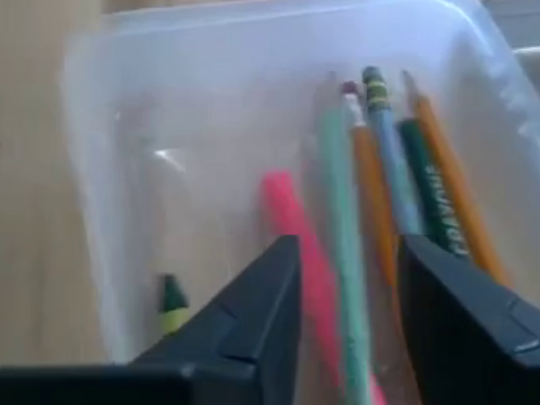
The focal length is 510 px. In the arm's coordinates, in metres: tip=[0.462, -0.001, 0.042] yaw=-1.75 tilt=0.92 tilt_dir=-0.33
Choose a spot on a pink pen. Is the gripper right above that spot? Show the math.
Pink pen: pixel (315, 278)
Going straight down, the gripper lands at: (310, 308)
Offset right in the picture ≈ 0.002 m
Offset up in the picture ≈ 0.008 m
Picture right, in the arm's axes = (cos(yaw), sin(yaw)) = (cos(-1.75), sin(-1.75)) = (-0.178, -0.984)
Picture up, in the arm's axes = (-sin(yaw), cos(yaw)) = (0.984, -0.178)
Move = offset right × picture right + offset up × picture up = 0.002 × (-0.178, -0.984) + 0.008 × (0.984, -0.178) = (0.008, -0.003) m
Target = tip + move = (0.462, -0.001) + (0.008, -0.003) = (0.470, -0.004) m
Distance to move = √(0.008² + (-0.003)²) = 0.009 m
Lined up (within 0.02 m)? 0.009 < 0.02, so yes
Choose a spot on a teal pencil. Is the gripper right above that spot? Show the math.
Teal pencil: pixel (342, 237)
Going straight down, the gripper lands at: (310, 308)
Offset right in the picture ≈ 0.010 m
Offset up in the picture ≈ 0.022 m
Picture right, in the arm's axes = (cos(yaw), sin(yaw)) = (cos(-1.75), sin(-1.75)) = (-0.178, -0.984)
Picture up, in the arm's axes = (-sin(yaw), cos(yaw)) = (0.984, -0.178)
Move = offset right × picture right + offset up × picture up = 0.010 × (-0.178, -0.984) + 0.022 × (0.984, -0.178) = (0.020, -0.014) m
Target = tip + move = (0.462, -0.001) + (0.020, -0.014) = (0.482, -0.015) m
Distance to move = √(0.020² + (-0.014)²) = 0.024 m
Lined up (within 0.02 m)? 0.024 ≥ 0.02, so no
